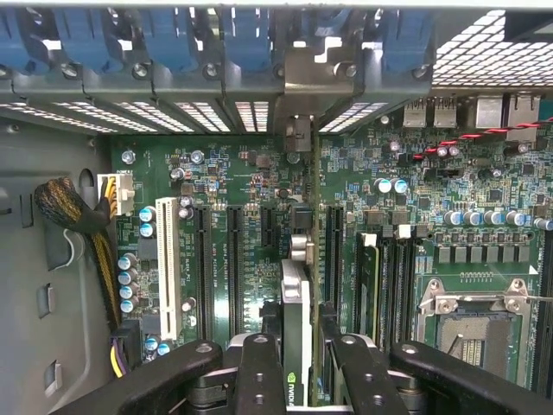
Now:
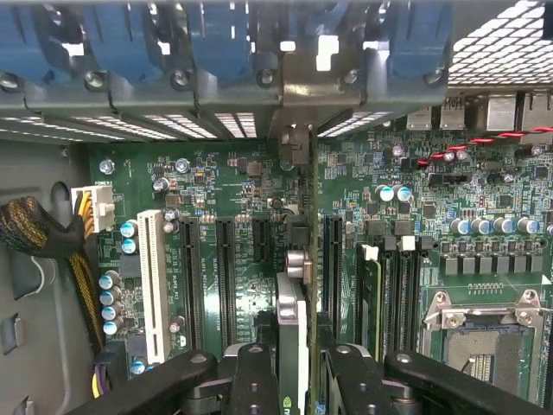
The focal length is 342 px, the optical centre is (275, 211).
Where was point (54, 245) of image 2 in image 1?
[86, 221]
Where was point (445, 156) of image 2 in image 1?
[438, 151]
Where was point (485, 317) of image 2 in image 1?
[475, 304]
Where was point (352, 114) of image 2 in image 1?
[351, 105]
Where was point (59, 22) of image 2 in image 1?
[116, 23]
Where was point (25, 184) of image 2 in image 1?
[59, 168]
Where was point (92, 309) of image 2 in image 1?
[110, 288]
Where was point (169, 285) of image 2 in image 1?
[182, 268]
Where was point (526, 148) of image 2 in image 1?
[514, 146]
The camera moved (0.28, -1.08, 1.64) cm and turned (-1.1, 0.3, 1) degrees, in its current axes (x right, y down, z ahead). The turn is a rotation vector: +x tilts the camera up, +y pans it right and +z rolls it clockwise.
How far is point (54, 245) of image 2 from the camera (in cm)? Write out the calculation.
Match in image 1: (86, 221)
Lens distortion: small
Corrected for the turn = (86, 221) rotated by (1.1, -0.3, -1) degrees = (84, 218)
Parallax in x = 84 - 54 = 30 px
Pixels from centre = 84 - 275 = -191 px
Depth = (focal length * move right - pixels from centre * move ahead) / parallax = (342 * 0.28 - (-191) * 1.64) / 30 = (95.76 - (-313.24)) / 30 = 409 / 30 = 13.6 cm
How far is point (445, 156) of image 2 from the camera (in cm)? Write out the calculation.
Match in image 1: (438, 151)
Lens distortion: small
Corrected for the turn = (438, 151) rotated by (1.1, -0.3, -1) degrees = (435, 142)
Parallax in y = 142 - 156 = -14 px
Pixels from centre = 142 - 211 = -69 px
Depth = (focal length * move down - pixels from centre * move ahead) / parallax = (342 * (-1.08) - (-69) * 1.64) / (-14) = (-369.36 - (-113.16)) / (-14) = -256.2 / (-14) = 18.3 cm
